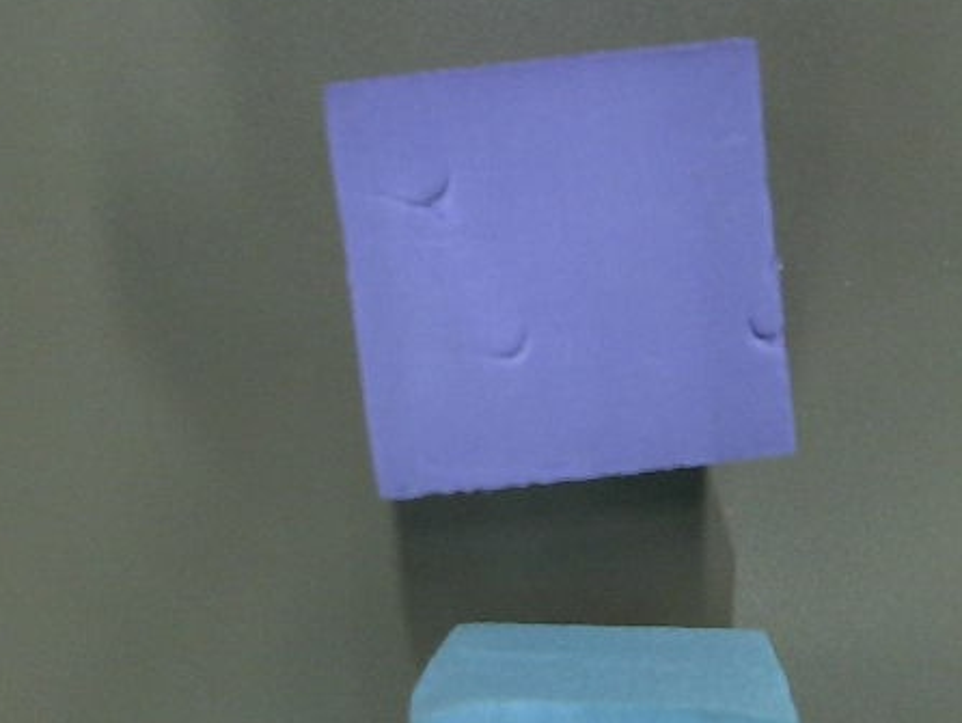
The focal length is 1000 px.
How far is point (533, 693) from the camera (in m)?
0.14
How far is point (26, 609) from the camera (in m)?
0.21
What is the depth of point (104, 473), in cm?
20.5
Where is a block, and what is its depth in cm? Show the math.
Position in the image: (557, 219)
Edge pixels: (352, 292), (772, 246)
Apparent span = √((772 − 352)² + (292 − 246)²) = 423 px
Actual span ≈ 6.0 cm
Depth = focal length × actual span ÷ apparent span = 1000 × 6.0 ÷ 423 = 14.2 cm
